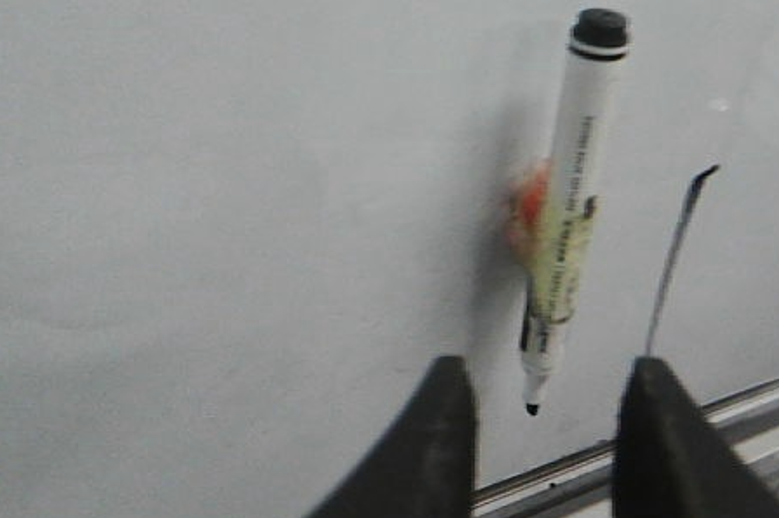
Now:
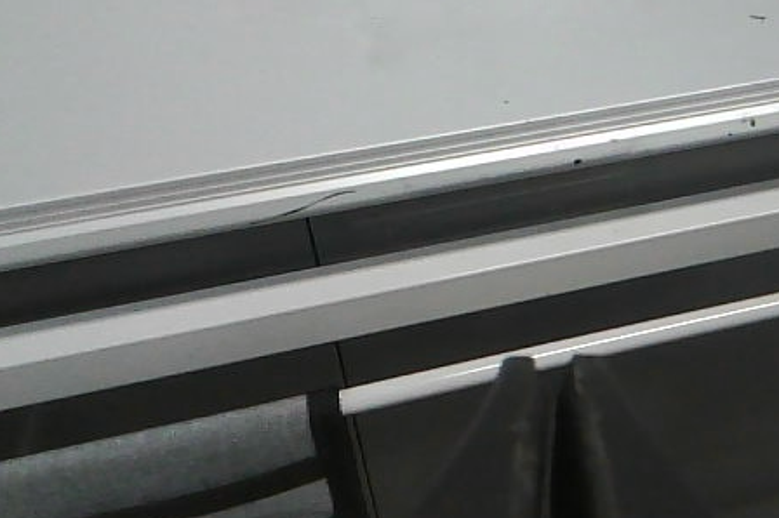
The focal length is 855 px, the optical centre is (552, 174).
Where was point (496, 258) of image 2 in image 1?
out of view
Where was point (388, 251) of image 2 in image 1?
out of view
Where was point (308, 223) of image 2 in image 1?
out of view
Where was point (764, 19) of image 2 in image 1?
out of view
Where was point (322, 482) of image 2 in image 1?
out of view
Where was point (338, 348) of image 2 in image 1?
out of view
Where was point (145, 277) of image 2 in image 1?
out of view
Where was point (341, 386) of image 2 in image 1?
out of view
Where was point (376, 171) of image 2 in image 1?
out of view
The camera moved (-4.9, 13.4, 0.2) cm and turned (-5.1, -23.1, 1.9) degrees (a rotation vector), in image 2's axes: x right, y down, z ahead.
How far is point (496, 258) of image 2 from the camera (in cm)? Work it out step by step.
Match in image 1: out of view, so can't triangulate
Depth by eye ≈ 30.6 cm
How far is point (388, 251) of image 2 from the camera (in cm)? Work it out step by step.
Match in image 1: out of view, so can't triangulate
Depth by eye ≈ 30.3 cm
